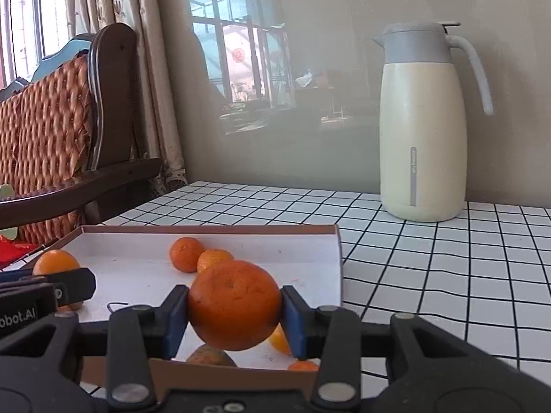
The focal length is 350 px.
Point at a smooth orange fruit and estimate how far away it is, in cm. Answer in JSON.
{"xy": [234, 299], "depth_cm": 12.4}
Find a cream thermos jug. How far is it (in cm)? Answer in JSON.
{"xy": [422, 112], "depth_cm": 39.0}
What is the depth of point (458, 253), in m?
0.340
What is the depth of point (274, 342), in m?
0.242
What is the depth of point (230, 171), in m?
0.781
